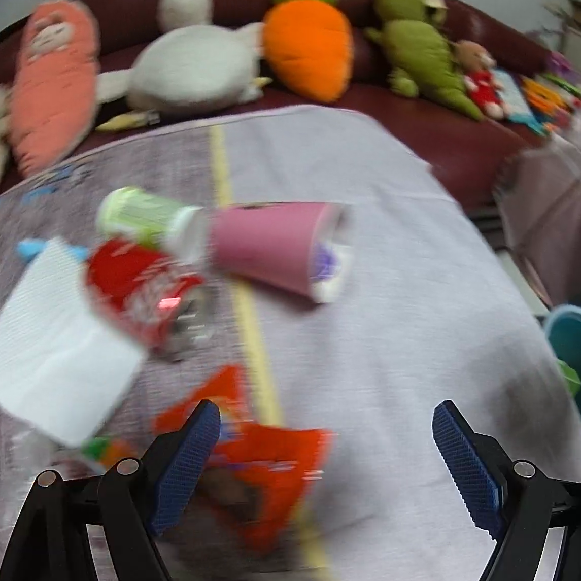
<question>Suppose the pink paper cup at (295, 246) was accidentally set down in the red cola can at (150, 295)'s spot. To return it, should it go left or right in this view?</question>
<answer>right</answer>
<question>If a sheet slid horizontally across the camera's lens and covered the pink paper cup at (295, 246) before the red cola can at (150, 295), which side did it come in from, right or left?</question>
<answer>right</answer>
